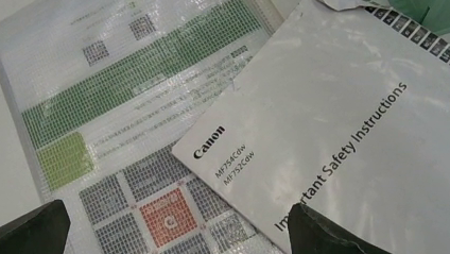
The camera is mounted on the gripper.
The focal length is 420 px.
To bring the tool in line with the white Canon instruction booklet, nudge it right.
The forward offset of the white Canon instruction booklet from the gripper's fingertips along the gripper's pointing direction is 12.7cm.
